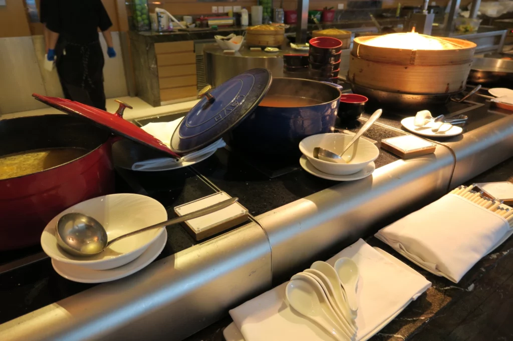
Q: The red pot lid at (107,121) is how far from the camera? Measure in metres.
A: 0.763 m.
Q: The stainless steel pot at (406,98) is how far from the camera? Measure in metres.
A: 1.312 m.
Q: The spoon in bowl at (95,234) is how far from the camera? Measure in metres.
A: 0.721 m.
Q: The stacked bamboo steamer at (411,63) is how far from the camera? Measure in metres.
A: 1.248 m.
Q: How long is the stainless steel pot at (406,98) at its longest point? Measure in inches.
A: 16.0 in.
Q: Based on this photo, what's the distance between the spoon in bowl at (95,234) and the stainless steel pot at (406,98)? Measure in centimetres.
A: 95.8 cm.
